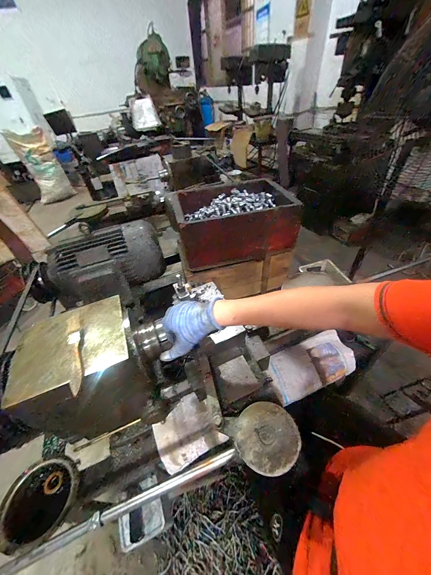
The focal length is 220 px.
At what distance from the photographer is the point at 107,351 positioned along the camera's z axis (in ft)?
1.161

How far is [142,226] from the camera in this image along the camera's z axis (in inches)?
26.81

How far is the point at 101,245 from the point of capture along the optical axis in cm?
63.2

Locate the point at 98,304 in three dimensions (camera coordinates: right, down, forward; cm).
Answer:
(-22.4, 3.3, 43.1)

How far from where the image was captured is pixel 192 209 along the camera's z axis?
2.471ft

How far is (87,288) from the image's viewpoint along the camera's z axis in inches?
23.00

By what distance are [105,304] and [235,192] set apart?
0.559 m

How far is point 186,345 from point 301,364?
36.1cm

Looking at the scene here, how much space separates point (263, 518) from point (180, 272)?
3.215ft

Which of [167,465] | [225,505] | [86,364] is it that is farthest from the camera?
[225,505]

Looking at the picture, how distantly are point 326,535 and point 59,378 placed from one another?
488 mm

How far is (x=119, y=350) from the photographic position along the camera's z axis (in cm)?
35.3

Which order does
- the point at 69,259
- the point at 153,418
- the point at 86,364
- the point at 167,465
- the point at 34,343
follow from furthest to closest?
the point at 69,259
the point at 167,465
the point at 153,418
the point at 34,343
the point at 86,364

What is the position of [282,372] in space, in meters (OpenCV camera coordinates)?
(0.171, 0.215, 0.569)

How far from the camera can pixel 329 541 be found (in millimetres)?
357

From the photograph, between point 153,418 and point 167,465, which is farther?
point 167,465

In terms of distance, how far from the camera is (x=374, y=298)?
0.302m

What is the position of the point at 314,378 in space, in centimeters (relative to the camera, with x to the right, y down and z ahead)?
(25.3, 23.2, 57.2)

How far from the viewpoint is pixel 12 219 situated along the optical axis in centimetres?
68.8

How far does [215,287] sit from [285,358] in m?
0.262

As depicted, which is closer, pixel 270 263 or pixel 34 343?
pixel 34 343

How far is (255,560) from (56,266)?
3.872 ft

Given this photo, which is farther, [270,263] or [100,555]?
[100,555]
